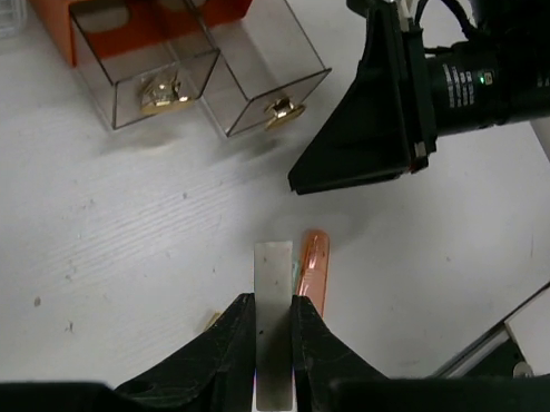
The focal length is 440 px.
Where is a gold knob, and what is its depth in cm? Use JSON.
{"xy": [160, 97], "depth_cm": 30.9}
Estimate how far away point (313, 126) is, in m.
0.409
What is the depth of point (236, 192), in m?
0.365
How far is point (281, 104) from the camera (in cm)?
34.3
